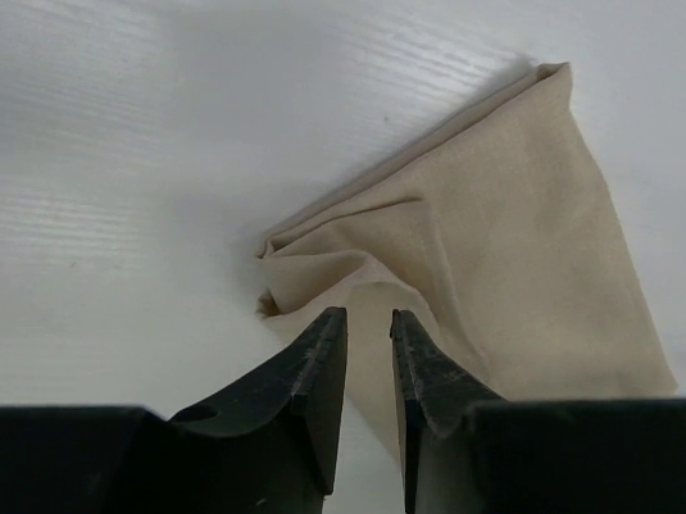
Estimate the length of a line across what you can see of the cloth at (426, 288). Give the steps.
Physical size ≈ 19.4 cm
Opposite edges: (281, 336), (618, 225)
Size in the image = √((618 - 281)² + (336 - 225)²) = 355 px
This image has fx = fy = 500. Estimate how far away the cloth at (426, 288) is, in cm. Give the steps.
Depth = focal length · physical size / size in the image = 500 · 19.4 / 355 = 27.3 cm
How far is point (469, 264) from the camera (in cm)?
26.4
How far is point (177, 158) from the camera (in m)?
0.20
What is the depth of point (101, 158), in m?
0.20
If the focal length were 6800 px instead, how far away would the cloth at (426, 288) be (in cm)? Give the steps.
Depth = focal length · physical size / size in the image = 6800 · 19.4 / 355 = 371.6 cm
